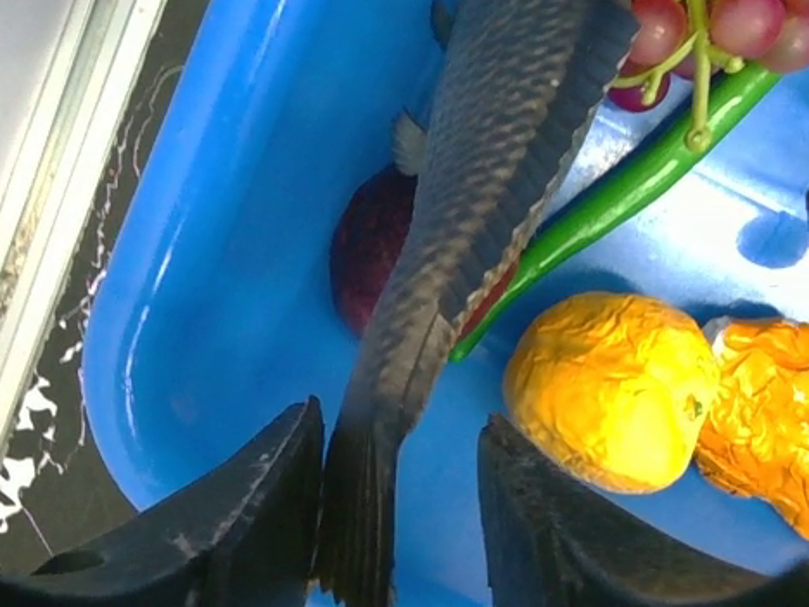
(1) How far must you still advance to be level with the dark fish near (500, 134)?
Solution: 2.6 cm.
(2) Report the distance the blue bin near (206, 255) lies ahead of the fingertips along the gripper's heading.
Solution: 2.4 cm.
(3) how much do we shift the wrist sideways to center the fingers on the dark fish near (500, 134)
Solution: Right by 1.8 cm.
